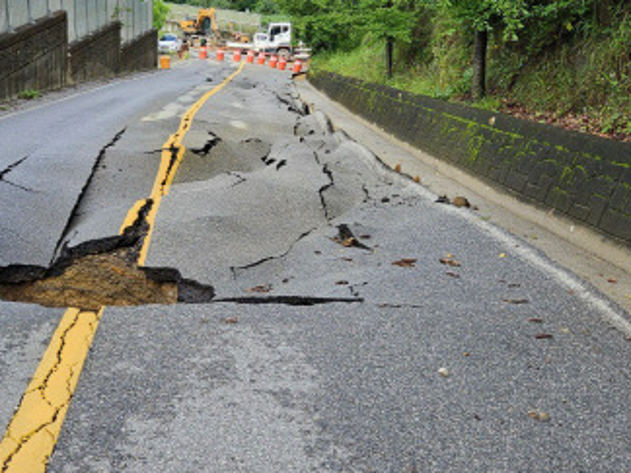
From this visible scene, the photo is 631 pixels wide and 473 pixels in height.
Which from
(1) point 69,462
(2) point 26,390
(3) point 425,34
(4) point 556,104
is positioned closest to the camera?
(1) point 69,462

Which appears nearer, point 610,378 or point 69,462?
point 69,462

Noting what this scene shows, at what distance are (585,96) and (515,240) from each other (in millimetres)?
3656

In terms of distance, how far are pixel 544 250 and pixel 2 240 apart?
160 inches

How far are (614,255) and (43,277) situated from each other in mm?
4061

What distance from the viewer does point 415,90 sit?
13.2m

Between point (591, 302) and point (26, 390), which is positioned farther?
point (591, 302)

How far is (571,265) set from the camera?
494 centimetres

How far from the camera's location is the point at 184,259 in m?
4.68

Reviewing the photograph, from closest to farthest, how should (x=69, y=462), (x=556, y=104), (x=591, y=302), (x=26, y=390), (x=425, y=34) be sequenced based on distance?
(x=69, y=462)
(x=26, y=390)
(x=591, y=302)
(x=556, y=104)
(x=425, y=34)

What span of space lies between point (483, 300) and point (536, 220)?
2.30 m

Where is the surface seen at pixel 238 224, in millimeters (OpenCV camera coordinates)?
(-637, -105, 5467)

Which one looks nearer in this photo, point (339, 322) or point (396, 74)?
point (339, 322)

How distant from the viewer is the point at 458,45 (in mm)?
13218

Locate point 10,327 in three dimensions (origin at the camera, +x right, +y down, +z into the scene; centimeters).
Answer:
(-157, 47, 339)

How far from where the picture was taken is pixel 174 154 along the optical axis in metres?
8.05

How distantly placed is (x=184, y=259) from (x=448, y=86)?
875cm

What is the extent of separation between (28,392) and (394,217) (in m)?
3.86

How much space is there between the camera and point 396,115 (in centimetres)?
1144

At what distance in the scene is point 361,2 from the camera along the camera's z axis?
1410 centimetres

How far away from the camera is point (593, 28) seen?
8536 millimetres

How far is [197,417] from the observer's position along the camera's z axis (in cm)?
275

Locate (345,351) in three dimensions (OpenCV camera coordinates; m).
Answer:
(0.14, 0.56, 3.42)
